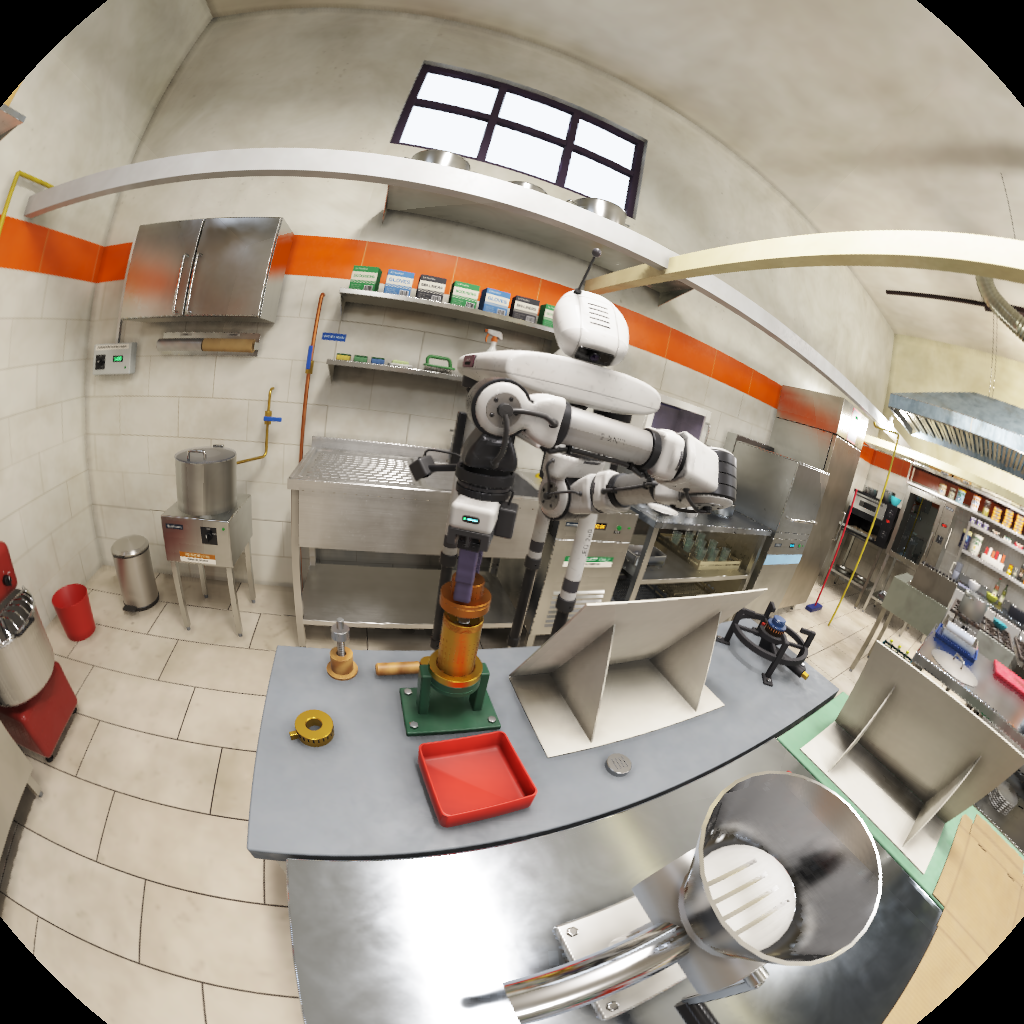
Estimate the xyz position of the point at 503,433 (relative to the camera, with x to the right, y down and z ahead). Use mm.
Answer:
(-9, -80, 396)

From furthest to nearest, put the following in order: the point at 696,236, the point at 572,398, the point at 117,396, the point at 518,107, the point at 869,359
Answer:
the point at 869,359 → the point at 696,236 → the point at 518,107 → the point at 117,396 → the point at 572,398

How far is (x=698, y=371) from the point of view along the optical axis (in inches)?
100.62

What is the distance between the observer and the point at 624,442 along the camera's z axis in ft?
1.49

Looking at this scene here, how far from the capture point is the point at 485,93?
1.45 m

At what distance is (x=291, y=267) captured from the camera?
154.6cm

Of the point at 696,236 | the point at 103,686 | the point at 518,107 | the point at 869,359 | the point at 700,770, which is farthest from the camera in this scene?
the point at 869,359

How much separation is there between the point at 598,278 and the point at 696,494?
6.312ft

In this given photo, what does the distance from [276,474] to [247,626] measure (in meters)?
0.85

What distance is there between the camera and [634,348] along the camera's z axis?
7.659 feet

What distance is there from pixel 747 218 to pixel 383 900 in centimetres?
402.6

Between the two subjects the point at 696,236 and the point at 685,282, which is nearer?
the point at 685,282

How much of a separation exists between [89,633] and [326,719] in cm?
205.6

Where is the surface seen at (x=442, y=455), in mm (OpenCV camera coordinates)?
(-393, -320, 2186)

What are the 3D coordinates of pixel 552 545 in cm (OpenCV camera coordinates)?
(19.7, 16.3, 189.8)

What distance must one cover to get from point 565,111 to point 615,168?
54.2 cm

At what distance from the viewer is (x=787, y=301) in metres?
2.61

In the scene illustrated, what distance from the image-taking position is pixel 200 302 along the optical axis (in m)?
1.22

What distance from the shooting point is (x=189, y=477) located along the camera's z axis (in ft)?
4.31

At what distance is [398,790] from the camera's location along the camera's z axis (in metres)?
0.41

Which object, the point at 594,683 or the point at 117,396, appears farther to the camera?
the point at 117,396

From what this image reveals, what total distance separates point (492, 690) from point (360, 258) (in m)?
2.07
